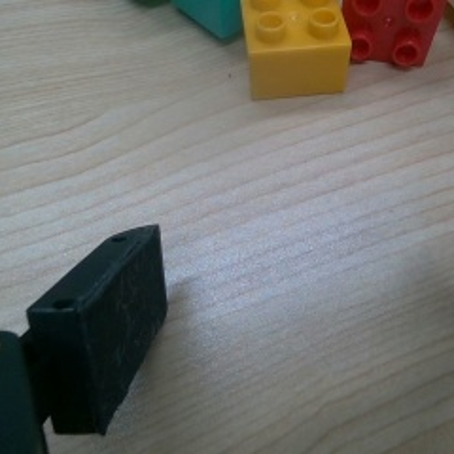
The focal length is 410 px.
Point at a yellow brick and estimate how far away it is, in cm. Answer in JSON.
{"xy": [296, 31], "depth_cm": 12.5}
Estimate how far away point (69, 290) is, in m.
0.063
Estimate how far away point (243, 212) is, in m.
0.116
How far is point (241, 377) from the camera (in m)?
0.095
